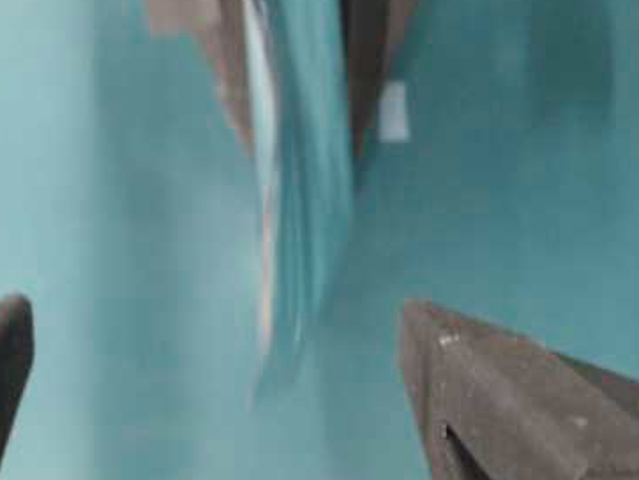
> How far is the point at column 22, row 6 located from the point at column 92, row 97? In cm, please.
3.6 centimetres
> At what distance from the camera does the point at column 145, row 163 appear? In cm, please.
36.0 centimetres
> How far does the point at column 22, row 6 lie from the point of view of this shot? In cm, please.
35.6 centimetres
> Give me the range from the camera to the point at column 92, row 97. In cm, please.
35.8 centimetres
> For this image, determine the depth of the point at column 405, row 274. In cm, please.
36.8 centimetres
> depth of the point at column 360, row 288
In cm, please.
36.7 centimetres
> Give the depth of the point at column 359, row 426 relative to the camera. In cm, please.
36.7 centimetres
